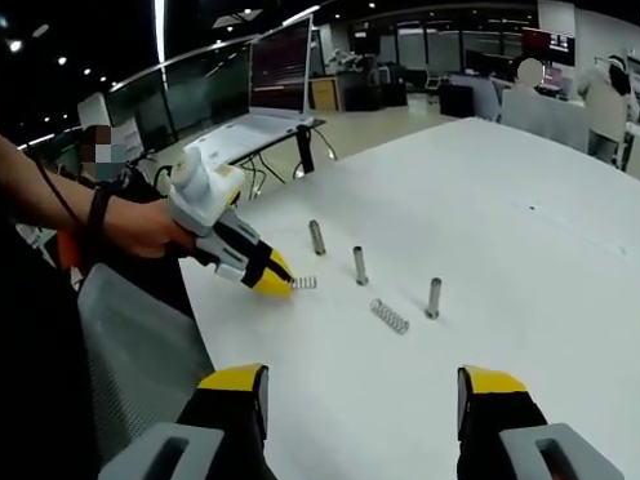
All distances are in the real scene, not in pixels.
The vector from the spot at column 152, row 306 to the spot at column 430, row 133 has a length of 91.3 cm.
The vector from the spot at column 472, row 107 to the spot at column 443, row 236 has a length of 448.3 cm.
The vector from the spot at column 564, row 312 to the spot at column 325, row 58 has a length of 625.7 cm.
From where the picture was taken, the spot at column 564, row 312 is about 23.3 cm away.
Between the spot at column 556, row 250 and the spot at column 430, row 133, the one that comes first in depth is the spot at column 556, row 250.
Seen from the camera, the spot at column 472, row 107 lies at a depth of 359.5 cm.
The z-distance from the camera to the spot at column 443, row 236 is 40.0 cm.
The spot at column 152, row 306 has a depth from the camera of 31.5 cm.
